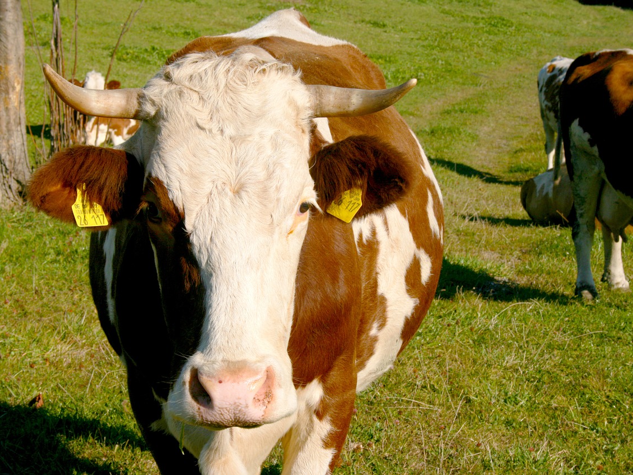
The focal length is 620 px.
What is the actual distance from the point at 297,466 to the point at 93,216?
4.84 feet

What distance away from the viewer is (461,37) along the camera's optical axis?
28.2 m

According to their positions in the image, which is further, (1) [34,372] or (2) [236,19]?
(2) [236,19]

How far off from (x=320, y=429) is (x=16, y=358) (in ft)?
9.03

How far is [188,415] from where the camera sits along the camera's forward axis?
1.96 m

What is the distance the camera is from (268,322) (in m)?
2.10

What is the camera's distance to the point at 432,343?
205 inches

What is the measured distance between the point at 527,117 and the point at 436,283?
13669mm

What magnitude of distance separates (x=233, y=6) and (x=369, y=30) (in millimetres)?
6061

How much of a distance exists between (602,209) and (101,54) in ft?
51.8

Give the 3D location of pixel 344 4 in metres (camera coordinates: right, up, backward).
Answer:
(1.44, 11.88, -31.66)

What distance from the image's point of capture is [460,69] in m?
22.5

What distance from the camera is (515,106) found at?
18.1 metres

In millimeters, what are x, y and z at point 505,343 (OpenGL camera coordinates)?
(1601, -895, -5278)

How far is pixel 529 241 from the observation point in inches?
313

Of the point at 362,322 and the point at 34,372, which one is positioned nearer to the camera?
the point at 362,322

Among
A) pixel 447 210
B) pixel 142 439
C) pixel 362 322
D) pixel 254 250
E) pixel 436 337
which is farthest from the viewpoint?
pixel 447 210

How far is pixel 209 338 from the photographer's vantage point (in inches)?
77.6

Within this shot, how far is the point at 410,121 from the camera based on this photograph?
50.8 ft

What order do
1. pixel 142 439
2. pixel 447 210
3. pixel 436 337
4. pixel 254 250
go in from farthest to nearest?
pixel 447 210
pixel 436 337
pixel 142 439
pixel 254 250

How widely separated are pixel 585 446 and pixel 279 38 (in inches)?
133

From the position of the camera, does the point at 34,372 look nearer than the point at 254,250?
No

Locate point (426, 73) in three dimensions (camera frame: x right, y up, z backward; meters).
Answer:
(3.73, 5.59, -21.19)
